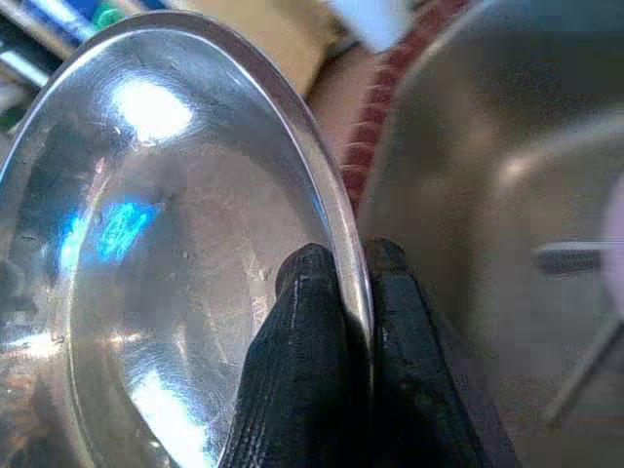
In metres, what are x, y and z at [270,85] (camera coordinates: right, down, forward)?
(-0.009, -0.032, 0.087)

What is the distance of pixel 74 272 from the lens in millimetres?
179

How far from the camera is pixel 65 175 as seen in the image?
172mm

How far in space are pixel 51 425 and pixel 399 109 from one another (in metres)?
0.25

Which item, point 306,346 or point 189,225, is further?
point 189,225

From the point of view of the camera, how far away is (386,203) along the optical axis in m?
0.23

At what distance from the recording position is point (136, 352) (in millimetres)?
156

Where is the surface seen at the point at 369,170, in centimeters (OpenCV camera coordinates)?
(3.4, -3.4, 23.2)

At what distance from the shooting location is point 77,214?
7.01 inches

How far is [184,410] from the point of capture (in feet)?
0.44

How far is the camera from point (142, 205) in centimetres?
16.3

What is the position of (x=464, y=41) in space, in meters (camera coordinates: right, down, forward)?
(0.105, -0.128, 0.267)

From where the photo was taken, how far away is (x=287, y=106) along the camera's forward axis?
0.08 metres

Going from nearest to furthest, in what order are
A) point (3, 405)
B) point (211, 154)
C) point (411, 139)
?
point (211, 154) < point (3, 405) < point (411, 139)

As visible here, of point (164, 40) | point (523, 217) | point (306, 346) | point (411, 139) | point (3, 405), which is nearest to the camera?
point (306, 346)

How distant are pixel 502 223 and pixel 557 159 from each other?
0.214ft

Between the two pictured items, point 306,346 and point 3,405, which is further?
point 3,405

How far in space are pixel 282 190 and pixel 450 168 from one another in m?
0.20

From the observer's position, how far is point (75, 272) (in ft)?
0.59

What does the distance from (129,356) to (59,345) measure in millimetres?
42

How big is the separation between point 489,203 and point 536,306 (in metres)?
0.08

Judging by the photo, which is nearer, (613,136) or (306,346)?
(306,346)
